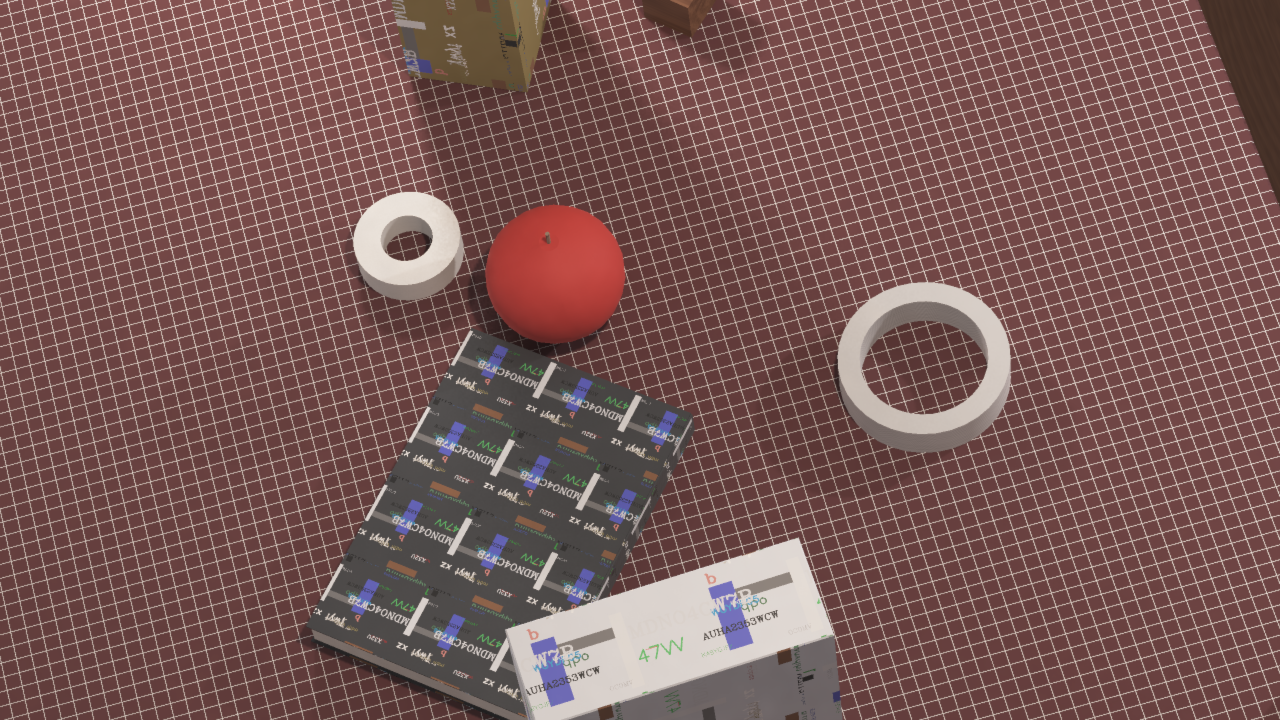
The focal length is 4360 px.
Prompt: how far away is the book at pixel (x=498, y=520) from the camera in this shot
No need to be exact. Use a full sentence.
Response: The distance between the lens and the book at pixel (x=498, y=520) is 2.5 meters.

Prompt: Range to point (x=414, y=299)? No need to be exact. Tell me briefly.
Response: The photo places point (x=414, y=299) at a depth of 2.6 meters.

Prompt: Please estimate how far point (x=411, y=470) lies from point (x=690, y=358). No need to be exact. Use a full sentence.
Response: Point (x=690, y=358) lies at a distance from point (x=411, y=470) of about 0.2 meters.

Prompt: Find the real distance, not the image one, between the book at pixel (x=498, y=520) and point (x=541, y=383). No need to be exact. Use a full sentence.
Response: The Euclidean distance from the book at pixel (x=498, y=520) to point (x=541, y=383) measures 0.1 meters.

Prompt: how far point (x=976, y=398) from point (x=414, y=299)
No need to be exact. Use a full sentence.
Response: The actual distance between point (x=976, y=398) and point (x=414, y=299) is close to 0.4 meters.

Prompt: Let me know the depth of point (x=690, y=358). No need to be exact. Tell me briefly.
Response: Point (x=690, y=358) is at a depth of 2.6 meters.

